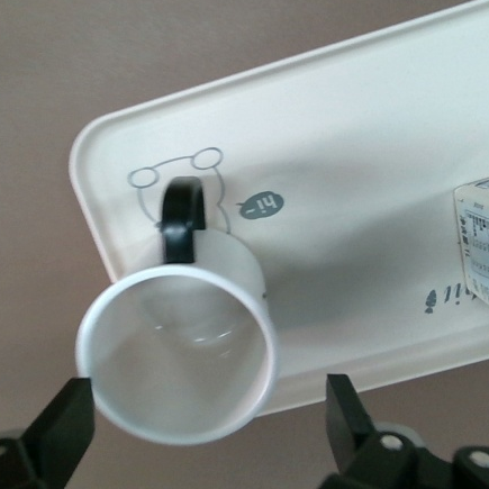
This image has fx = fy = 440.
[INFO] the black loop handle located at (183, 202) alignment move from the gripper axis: Left 0.02 meters / up 0.07 meters
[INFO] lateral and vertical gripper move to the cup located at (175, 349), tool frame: Left 0.03 meters / down 0.03 meters
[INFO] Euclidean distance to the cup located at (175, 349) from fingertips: 0.13 meters
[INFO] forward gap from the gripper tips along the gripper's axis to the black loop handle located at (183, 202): 0.05 meters
